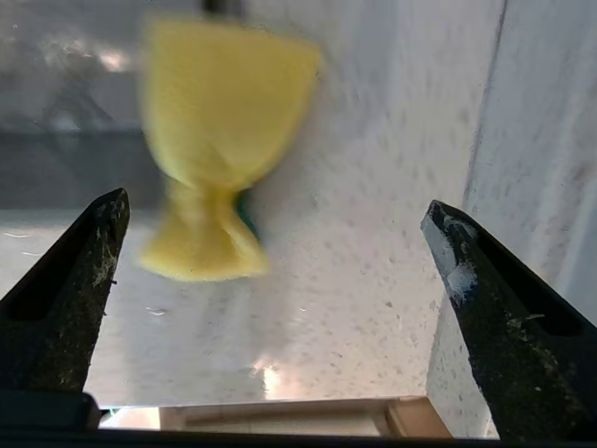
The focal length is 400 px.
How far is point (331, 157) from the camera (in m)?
0.16
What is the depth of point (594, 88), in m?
0.13
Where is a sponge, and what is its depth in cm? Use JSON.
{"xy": [231, 73], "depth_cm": 13.5}
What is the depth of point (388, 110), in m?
0.16
